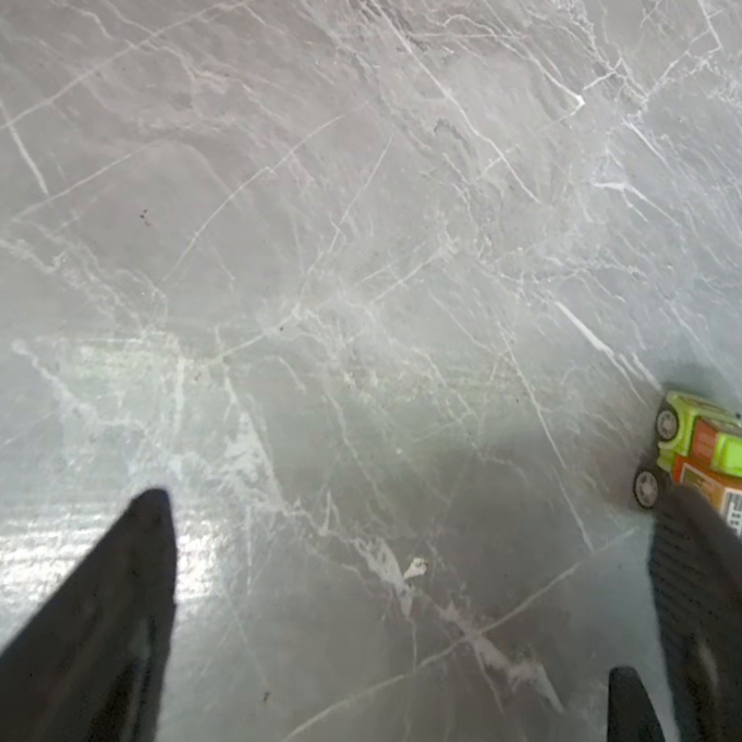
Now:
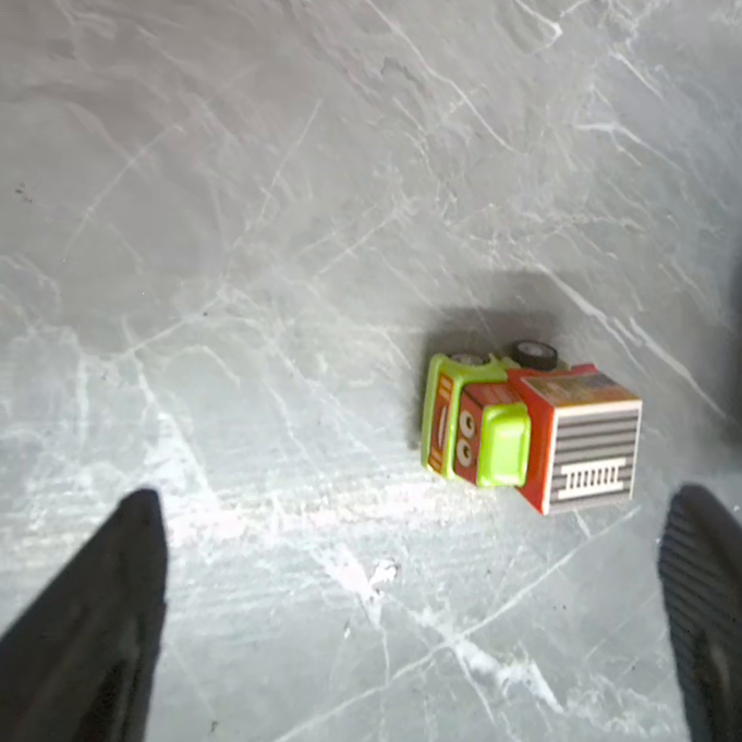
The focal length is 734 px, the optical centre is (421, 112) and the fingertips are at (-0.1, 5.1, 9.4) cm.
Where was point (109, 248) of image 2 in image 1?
[209, 268]
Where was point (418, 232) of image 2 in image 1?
[458, 268]
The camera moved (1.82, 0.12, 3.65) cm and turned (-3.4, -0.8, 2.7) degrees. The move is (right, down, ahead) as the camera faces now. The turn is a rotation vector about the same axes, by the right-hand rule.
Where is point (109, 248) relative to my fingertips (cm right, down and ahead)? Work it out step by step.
Match in image 1: (209, 268)
Lens distortion: small
With the camera's turn undone = (209, 268) rotated by (3.4, 0.8, -2.7) degrees = (229, 232)
Parallax in x = 229 − 109 = 120 px
Pixels from centre = 229 − 421 = -192 px
Depth = (focal length × move right − pixels from centre × move ahead) / parallax = (734 × 1.82 − (-192) × 3.65) / 120 = (1335.88 − (-700.8)) / 120 = 2036.68 / 120 = 17.0 cm
Right of the camera ≈ -7.2 cm
Down from the camera ≈ 3.0 cm
Offset = (right, down, depth) − fingertips = (-7.2, 3.0, 17.0) − (-0.1, 5.1, 9.4) = (-7.1, -2.1, 7.6) cm
Between the fingers? no
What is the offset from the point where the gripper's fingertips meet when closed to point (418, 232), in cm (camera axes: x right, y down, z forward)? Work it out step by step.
Match in image 1: (458, 268)
Lens distortion: small
With the camera's turn undone = (458, 268) rotated by (3.4, 0.8, -2.7) degrees = (474, 221)
Parallax in x = 474 − 418 = 56 px
Pixels from centre = 474 − 421 = 53 px
Depth = (focal length × move right − pixels from centre × move ahead) / parallax = (734 × 1.82 − 53 × 3.65) / 56 = (1335.88 − 193.45) / 56 = 1142.43 / 56 = 20.4 cm
Right of the camera ≈ -0.1 cm
Down from the camera ≈ 3.1 cm
Offset = (right, down, depth) − fingertips = (-0.1, 3.1, 20.4) − (-0.1, 5.1, 9.4) = (0.0, -2.0, 11.0) cm
Between the fingers? no
